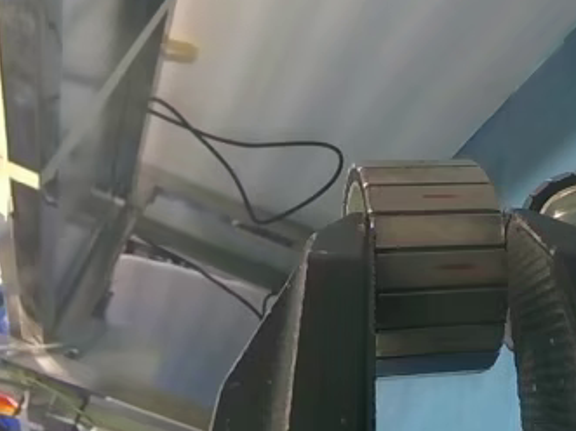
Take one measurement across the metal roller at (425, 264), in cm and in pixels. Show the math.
Real size ≈ 3.4 cm
Endpoints: (421, 161), (431, 371)
Size in pixels = √((431 - 421)² + (371 - 161)²) = 210 px
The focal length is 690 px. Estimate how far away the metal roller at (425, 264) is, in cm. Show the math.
Depth = focal length × real size / size in pixels = 690 × 3.4 / 210 = 11.2 cm
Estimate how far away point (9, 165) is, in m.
0.532
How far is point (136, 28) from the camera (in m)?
0.670
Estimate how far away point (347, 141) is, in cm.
96.0
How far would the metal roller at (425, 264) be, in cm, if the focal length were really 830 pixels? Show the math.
Depth = focal length × real size / size in pixels = 830 × 3.4 / 210 = 13.4 cm
